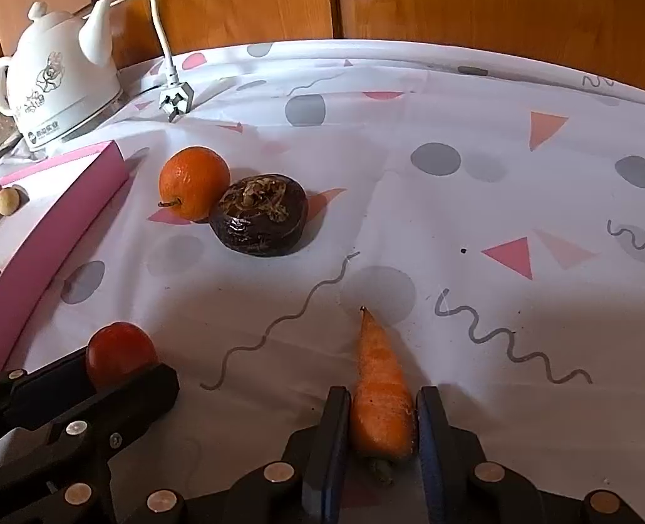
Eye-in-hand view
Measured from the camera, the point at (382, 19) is 337 mm away.
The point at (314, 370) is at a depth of 130 mm.
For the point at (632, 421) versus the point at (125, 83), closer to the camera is the point at (632, 421).
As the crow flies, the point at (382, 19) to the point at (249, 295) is 329 mm.
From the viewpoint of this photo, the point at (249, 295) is 159 mm away.
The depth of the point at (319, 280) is 161 mm.
